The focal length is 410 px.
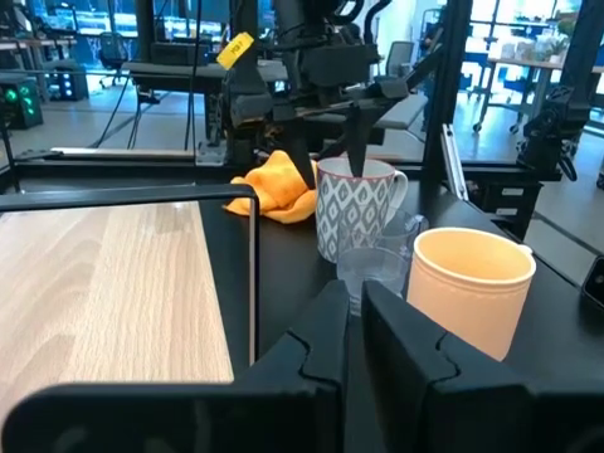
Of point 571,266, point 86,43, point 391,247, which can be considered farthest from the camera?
point 86,43

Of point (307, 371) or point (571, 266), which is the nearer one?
point (307, 371)

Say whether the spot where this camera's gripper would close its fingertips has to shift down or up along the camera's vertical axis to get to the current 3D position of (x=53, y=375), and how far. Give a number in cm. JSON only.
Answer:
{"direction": "down", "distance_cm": 6.5}

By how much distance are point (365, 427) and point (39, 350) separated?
8.14 inches

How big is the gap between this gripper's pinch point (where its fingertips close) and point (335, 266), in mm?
341

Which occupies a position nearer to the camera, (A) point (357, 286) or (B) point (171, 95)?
(A) point (357, 286)

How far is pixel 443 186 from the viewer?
716 mm

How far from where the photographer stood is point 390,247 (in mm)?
354

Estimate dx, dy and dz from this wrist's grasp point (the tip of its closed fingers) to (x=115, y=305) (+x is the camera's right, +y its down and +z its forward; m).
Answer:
(-0.148, 0.036, 0.187)

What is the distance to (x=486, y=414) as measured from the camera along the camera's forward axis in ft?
0.140

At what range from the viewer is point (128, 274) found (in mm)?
334

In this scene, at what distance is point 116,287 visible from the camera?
0.317m

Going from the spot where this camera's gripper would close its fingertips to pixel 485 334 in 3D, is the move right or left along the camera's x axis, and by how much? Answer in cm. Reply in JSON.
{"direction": "right", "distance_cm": 11.4}

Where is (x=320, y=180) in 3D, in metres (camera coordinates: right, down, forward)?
(0.020, -0.049, 0.434)

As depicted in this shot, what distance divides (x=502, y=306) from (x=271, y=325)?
0.184 meters

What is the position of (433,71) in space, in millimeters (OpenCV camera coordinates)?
(232, -273, 707)

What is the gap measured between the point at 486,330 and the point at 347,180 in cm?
19.3

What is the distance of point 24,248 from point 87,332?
0.160 m

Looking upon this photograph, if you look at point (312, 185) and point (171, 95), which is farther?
point (171, 95)

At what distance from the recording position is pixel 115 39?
463.4cm

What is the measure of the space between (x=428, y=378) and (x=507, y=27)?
16.855 ft

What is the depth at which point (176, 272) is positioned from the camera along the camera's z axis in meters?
0.339

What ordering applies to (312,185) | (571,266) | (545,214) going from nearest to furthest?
(312,185) < (571,266) < (545,214)

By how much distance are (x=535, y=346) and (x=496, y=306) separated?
0.365 ft

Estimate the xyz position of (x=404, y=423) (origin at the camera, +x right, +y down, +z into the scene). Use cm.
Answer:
(1.8, 3.5, 7.0)

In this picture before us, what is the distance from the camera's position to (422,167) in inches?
30.29

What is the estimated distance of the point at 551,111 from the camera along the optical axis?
29.73 inches
